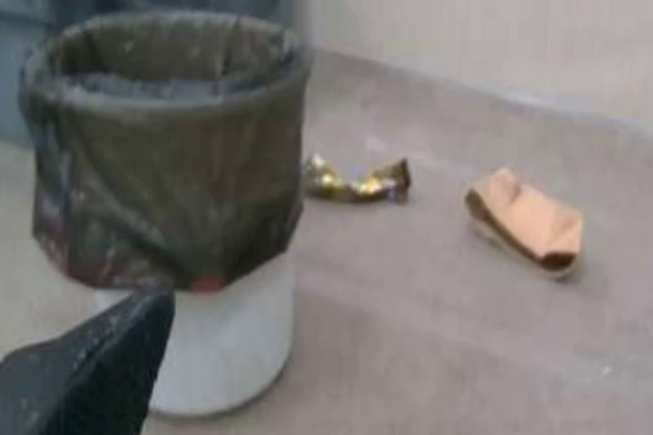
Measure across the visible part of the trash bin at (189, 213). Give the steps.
Physical size ~ 20.7 cm
Endpoints: (33, 213), (300, 213)
Apparent size = 300 - 33 = 267 px
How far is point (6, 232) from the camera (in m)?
0.795
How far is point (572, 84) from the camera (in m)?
1.445
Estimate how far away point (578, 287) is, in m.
0.823
